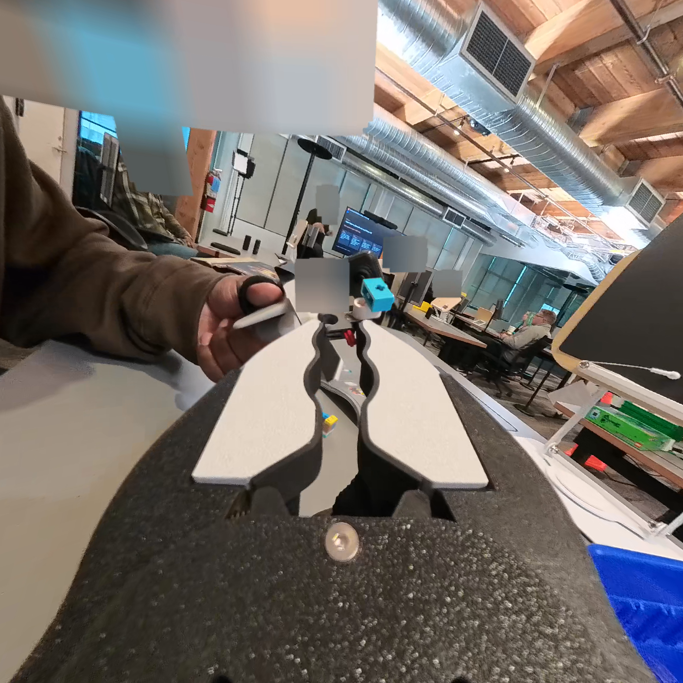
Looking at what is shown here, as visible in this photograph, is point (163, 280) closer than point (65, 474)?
No

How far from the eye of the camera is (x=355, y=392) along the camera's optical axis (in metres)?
0.39

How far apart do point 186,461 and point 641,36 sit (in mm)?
3266

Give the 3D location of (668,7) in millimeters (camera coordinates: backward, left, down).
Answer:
(-1760, -2011, -2050)

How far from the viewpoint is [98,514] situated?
167 mm

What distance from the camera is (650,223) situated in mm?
3311

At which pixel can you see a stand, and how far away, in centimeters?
(628, 314), 43.5 centimeters

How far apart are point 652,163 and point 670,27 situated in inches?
70.89

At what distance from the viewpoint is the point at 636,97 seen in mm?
2709

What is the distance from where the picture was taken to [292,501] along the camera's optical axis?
0.712 feet

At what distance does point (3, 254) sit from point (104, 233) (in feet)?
0.35

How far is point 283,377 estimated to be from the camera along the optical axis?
0.09 m

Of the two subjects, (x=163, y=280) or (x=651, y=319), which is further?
(x=651, y=319)

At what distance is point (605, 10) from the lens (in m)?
2.01

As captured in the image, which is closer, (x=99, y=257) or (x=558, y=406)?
(x=99, y=257)

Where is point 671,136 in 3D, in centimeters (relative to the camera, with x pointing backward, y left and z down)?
(-288.2, -332.2, -206.6)

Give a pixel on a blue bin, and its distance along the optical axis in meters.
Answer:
(643, 609), 0.149 meters

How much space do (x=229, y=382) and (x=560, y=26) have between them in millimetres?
3740

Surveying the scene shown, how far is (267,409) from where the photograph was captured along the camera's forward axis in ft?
0.26
